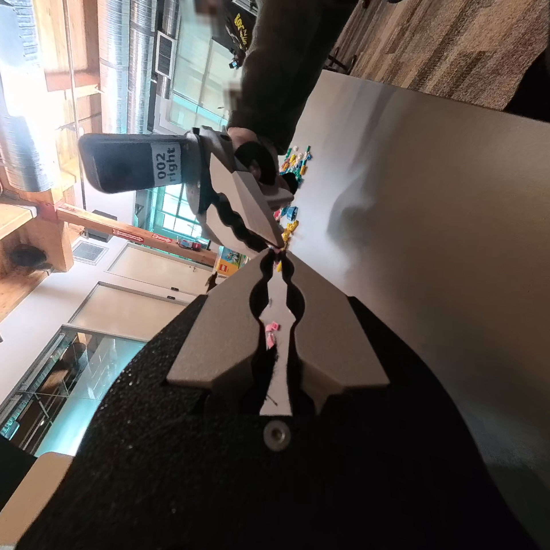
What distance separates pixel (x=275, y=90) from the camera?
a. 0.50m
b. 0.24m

b.

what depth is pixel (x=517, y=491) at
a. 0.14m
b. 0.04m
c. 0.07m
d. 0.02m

c.

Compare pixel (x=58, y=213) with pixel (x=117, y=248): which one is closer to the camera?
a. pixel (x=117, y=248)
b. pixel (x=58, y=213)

b.

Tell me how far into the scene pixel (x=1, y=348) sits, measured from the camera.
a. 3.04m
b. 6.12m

a.

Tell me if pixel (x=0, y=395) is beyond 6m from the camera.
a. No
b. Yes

a.

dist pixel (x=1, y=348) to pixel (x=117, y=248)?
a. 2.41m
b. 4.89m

a.

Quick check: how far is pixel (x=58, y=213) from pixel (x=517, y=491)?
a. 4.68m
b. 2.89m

a.

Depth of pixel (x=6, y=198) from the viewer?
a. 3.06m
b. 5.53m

a.

